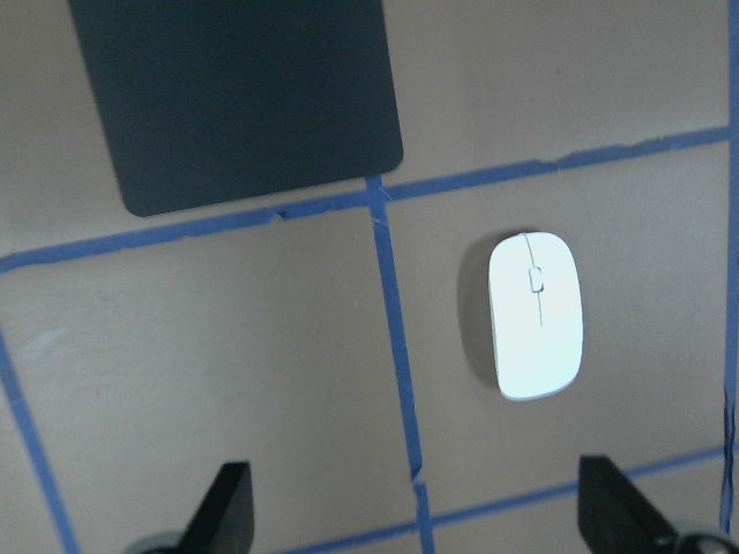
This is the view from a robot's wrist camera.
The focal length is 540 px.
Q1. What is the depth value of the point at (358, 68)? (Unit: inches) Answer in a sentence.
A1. The z-distance from the camera to the point at (358, 68) is 12.0 inches.

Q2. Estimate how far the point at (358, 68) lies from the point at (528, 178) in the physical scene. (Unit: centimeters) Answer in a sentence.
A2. The point at (528, 178) and the point at (358, 68) are 12.3 centimeters apart.

